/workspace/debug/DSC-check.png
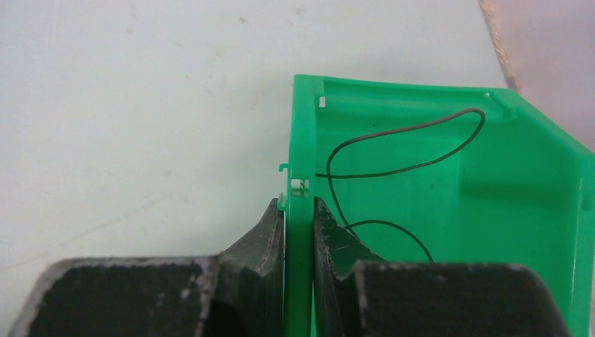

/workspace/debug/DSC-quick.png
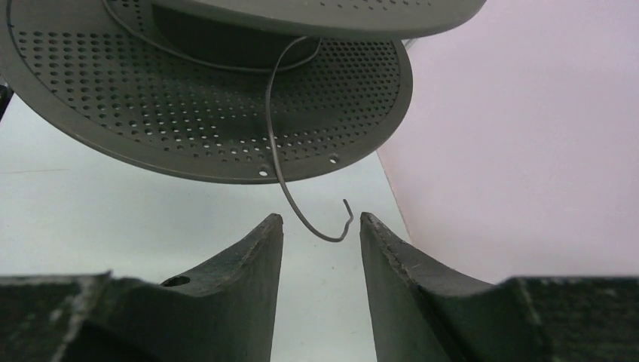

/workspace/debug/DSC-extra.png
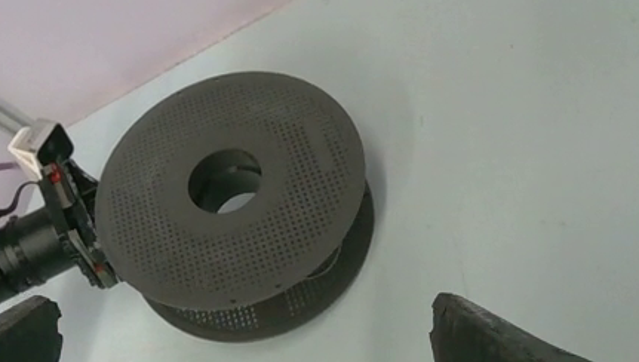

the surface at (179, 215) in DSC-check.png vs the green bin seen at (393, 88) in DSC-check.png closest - The green bin seen at (393, 88) in DSC-check.png.
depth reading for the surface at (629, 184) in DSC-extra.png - 0.39 metres.
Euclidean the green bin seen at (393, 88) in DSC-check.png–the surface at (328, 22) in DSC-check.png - 0.13 metres.
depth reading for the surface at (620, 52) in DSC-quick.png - 0.51 metres.
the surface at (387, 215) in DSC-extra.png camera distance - 0.48 metres.
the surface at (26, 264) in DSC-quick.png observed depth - 0.31 metres.
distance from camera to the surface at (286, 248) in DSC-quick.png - 0.51 metres.
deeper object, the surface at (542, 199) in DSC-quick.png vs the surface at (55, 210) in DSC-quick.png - The surface at (542, 199) in DSC-quick.png.
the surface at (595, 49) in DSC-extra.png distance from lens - 0.45 metres.
